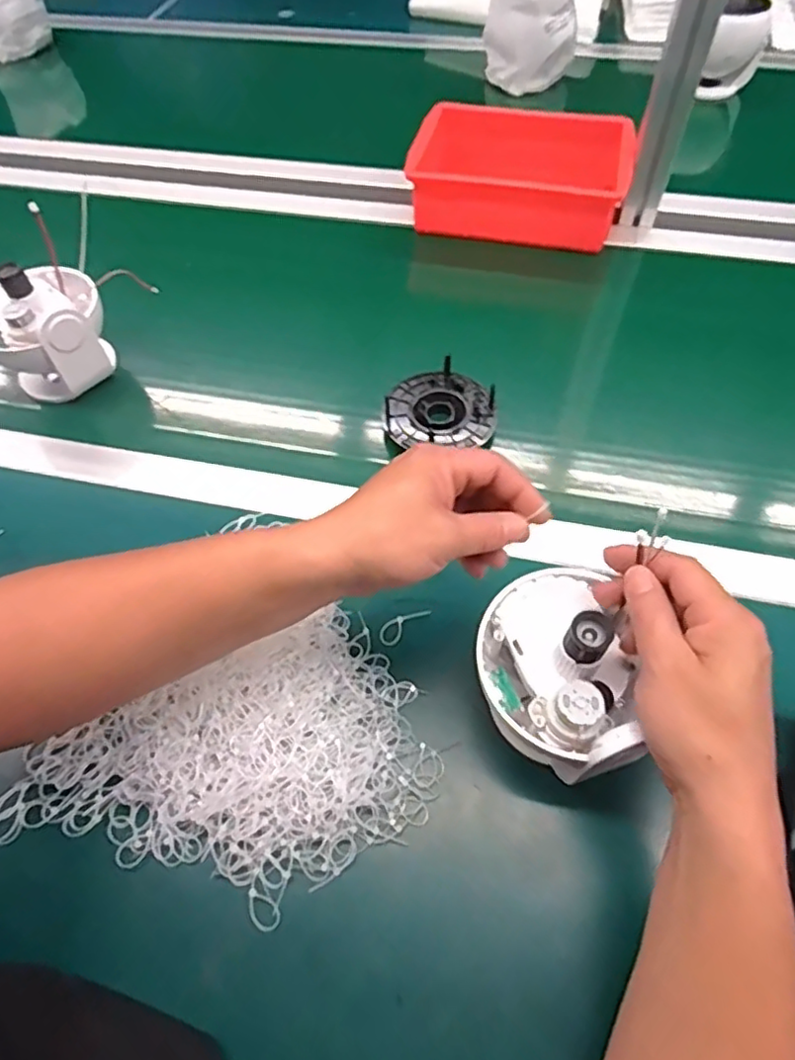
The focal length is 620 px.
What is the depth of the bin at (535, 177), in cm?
73.6
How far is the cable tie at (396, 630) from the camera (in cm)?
46.4
